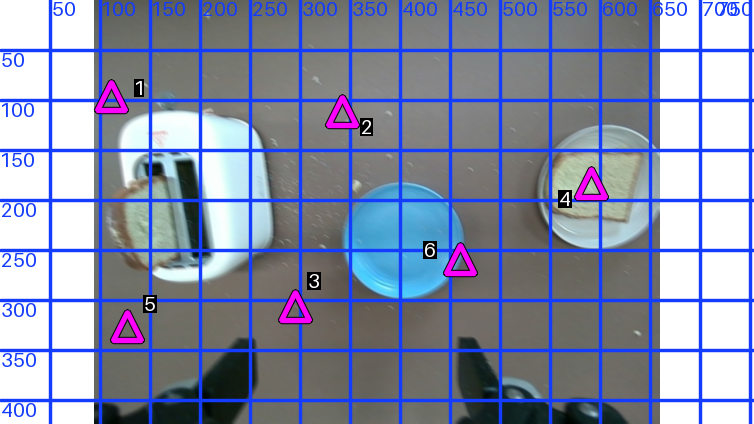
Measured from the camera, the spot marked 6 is 0.596m away.
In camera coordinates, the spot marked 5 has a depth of 0.647m.
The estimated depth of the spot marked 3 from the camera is 0.625m.
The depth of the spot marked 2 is 0.563m.
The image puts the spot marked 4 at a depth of 0.543m.
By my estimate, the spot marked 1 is 0.574m from the camera.
